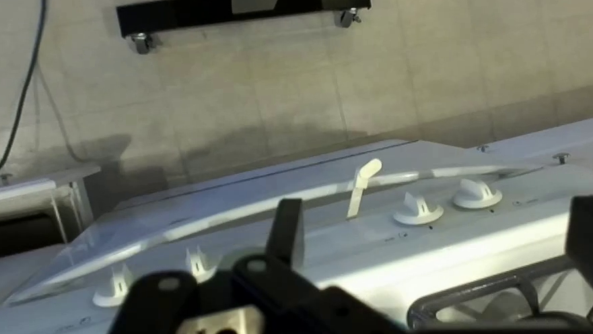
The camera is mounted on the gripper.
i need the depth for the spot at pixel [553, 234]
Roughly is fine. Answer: The depth of the spot at pixel [553, 234] is 50 centimeters.
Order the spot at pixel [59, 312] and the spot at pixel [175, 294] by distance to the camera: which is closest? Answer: The nearer to the camera, of the spot at pixel [59, 312] and the spot at pixel [175, 294], is the spot at pixel [175, 294].
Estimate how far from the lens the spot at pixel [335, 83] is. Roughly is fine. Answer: The range from the camera to the spot at pixel [335, 83] is 140 centimeters.
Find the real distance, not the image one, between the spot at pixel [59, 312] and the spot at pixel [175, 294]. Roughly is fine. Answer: The direct distance between the spot at pixel [59, 312] and the spot at pixel [175, 294] works out to 48 centimeters.
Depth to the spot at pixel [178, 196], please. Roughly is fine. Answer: Along the camera's viewing axis, the spot at pixel [178, 196] is 116 centimeters out.
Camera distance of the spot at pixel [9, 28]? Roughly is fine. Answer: The estimated depth of the spot at pixel [9, 28] from the camera is 129 centimeters.
